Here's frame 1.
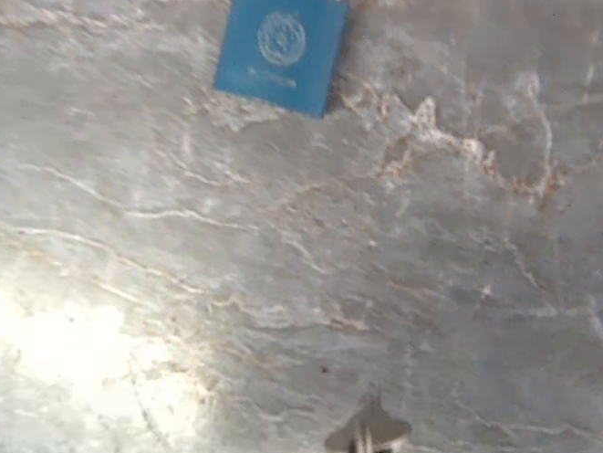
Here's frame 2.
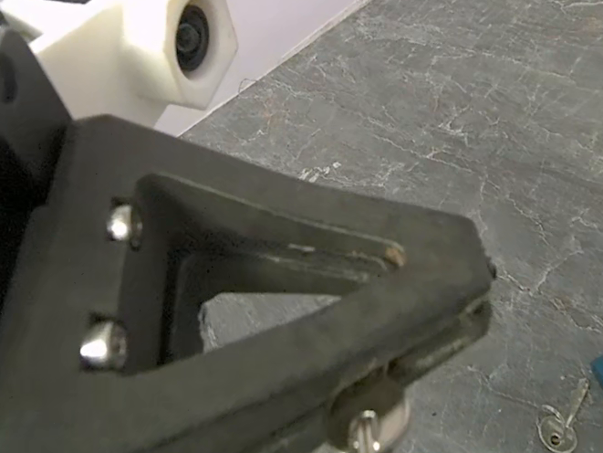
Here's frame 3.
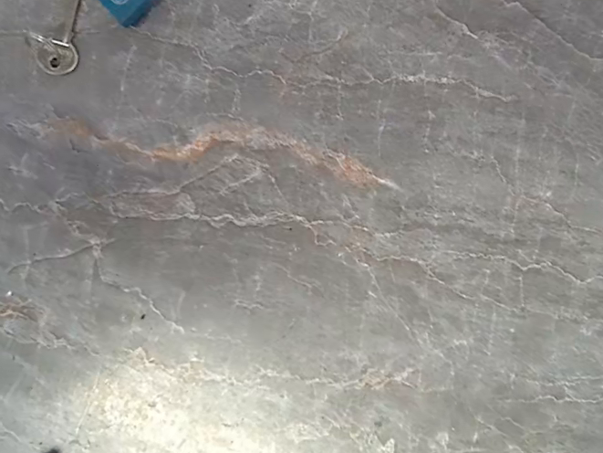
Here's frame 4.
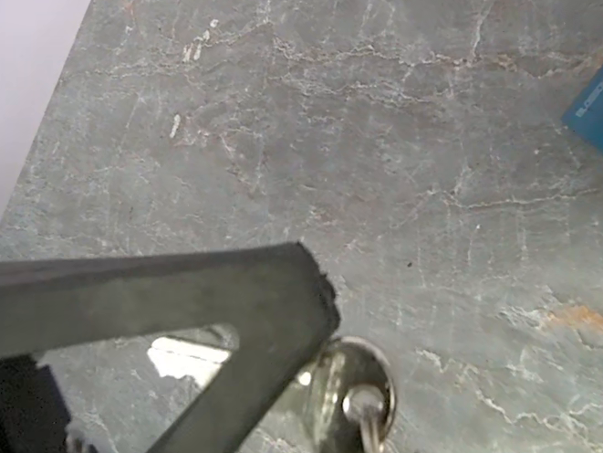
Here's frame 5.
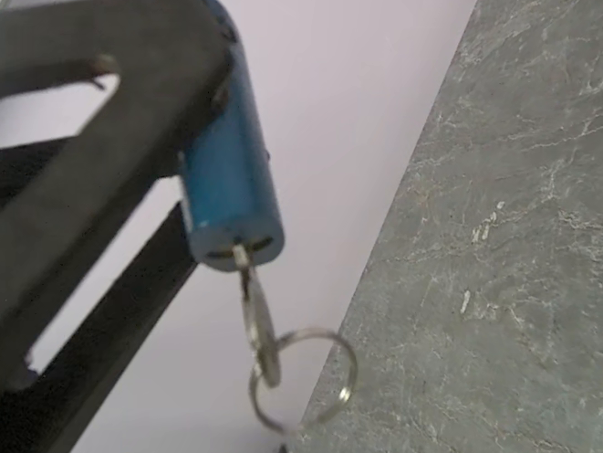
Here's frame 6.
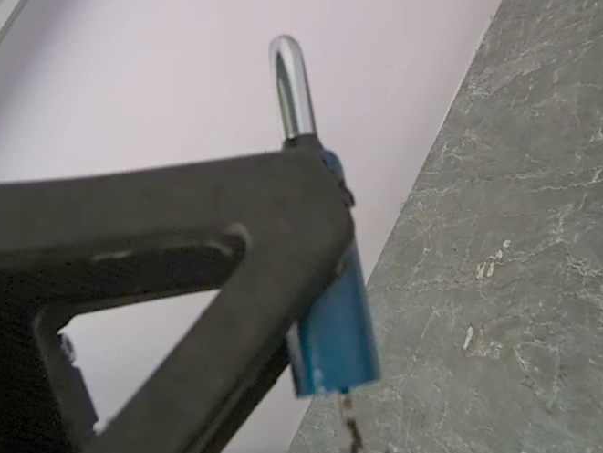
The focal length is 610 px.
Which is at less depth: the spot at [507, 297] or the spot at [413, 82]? The spot at [507, 297].
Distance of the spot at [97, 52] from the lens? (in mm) 544mm.
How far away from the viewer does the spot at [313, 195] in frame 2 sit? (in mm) 117mm.
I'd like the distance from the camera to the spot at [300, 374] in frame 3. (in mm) 304mm.
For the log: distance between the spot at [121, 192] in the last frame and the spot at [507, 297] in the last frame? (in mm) 369mm.
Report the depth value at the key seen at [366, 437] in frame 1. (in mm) 137mm.
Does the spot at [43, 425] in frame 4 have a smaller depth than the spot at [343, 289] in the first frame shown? Yes.
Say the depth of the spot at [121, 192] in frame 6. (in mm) 91mm.
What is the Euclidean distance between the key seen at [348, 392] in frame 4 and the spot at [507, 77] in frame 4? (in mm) 203mm.
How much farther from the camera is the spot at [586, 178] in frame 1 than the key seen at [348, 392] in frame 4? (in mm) 35mm.
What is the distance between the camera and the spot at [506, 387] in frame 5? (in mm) 365mm.
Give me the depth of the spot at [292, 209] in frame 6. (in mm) 91mm.
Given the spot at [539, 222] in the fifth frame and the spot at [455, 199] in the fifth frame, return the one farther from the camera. The spot at [455, 199] in the fifth frame.
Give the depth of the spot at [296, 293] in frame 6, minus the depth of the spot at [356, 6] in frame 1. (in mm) -47mm.
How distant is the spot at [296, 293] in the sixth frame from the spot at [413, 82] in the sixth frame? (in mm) 580mm.
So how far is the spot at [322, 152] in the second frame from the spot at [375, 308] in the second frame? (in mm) 430mm.
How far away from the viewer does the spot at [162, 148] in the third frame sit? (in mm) 308mm.
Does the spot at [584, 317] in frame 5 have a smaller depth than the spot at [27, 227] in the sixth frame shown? No.
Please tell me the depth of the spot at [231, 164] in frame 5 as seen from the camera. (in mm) 91mm.
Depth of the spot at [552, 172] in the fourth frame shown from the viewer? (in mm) 248mm.
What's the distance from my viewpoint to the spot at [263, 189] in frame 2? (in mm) 117mm.
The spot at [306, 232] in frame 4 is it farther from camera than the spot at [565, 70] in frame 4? Yes.
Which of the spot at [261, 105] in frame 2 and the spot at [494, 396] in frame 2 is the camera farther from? The spot at [261, 105] in frame 2.
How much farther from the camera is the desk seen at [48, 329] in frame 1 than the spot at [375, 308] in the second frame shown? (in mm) 45mm.
